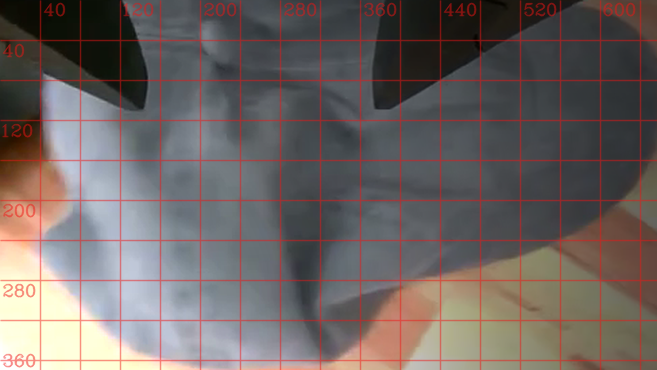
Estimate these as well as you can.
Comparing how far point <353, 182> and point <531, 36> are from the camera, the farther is point <531, 36>.
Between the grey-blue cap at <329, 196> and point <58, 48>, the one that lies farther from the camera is the grey-blue cap at <329, 196>.
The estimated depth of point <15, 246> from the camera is 16.9 centimeters.
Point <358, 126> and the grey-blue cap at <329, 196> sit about 3.1 centimeters from each other.
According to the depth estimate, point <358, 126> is 17.1 centimeters from the camera.
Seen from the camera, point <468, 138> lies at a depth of 17.7 centimeters.
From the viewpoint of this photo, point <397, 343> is 18.2 centimeters away.
